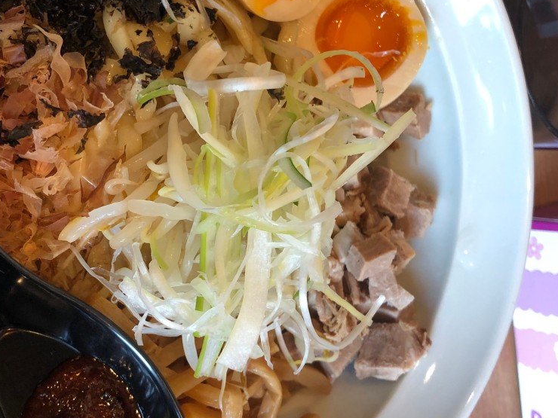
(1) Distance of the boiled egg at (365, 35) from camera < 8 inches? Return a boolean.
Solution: False
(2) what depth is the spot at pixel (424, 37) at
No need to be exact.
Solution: It's roughly 11 inches from the lens.
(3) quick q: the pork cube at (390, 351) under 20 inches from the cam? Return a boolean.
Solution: True
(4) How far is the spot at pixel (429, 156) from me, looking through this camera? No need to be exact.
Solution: Its depth is about 12 inches.
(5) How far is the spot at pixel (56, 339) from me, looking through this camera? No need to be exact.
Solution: Estimated at 10 inches.
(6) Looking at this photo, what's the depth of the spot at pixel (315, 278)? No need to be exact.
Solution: Looks like 10 inches.
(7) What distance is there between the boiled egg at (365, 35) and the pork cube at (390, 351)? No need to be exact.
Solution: Somewhere around 4 inches.
